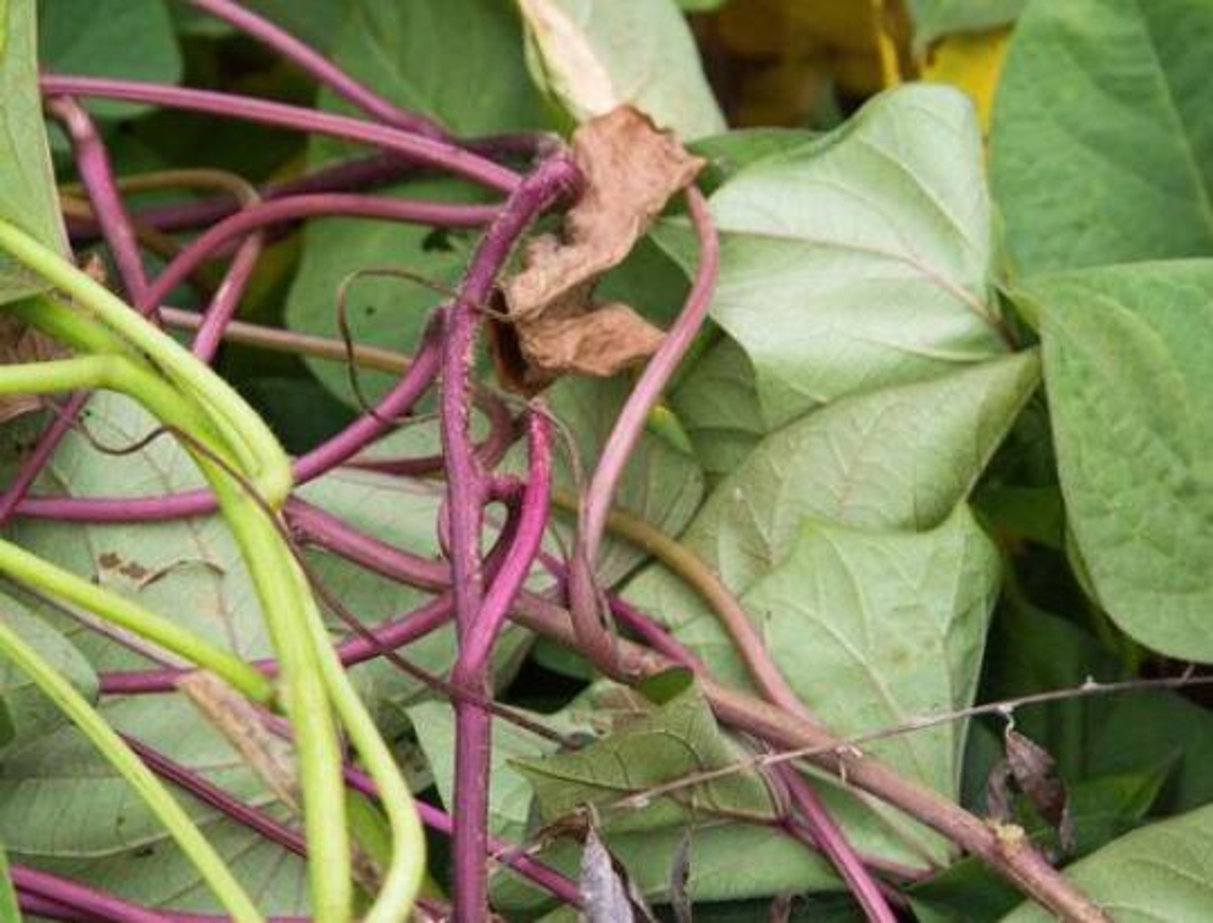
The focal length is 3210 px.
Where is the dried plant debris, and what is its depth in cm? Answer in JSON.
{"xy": [587, 254], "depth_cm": 60.3}
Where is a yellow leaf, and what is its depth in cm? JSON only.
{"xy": [971, 66], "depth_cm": 72.0}
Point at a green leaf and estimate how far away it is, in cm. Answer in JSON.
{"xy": [630, 847], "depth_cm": 57.8}
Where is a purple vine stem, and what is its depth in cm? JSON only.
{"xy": [596, 524], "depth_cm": 59.0}
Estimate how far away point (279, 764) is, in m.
0.500
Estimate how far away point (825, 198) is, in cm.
64.2
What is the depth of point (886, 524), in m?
0.614
